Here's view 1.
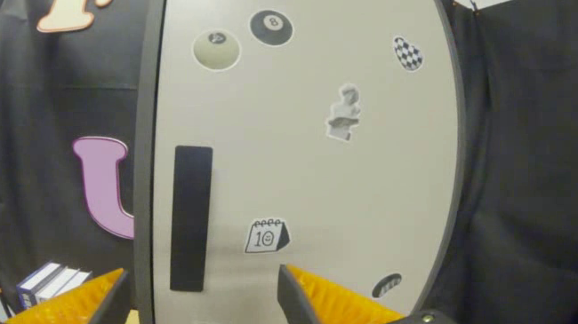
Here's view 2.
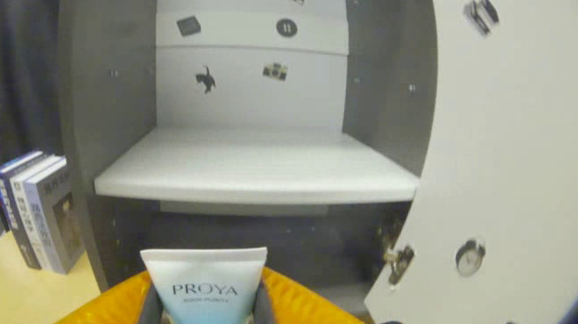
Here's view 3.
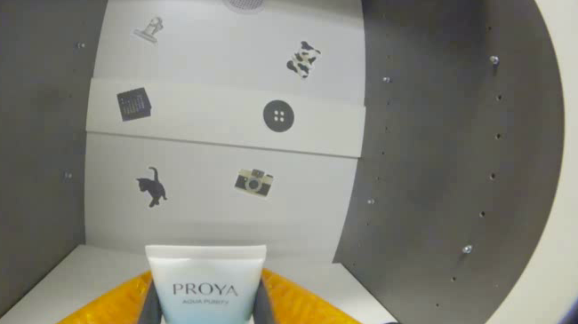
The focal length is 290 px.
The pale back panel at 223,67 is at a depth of 0.33 m.
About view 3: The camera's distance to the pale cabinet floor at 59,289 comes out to 0.18 m.
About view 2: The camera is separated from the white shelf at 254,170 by 0.30 m.
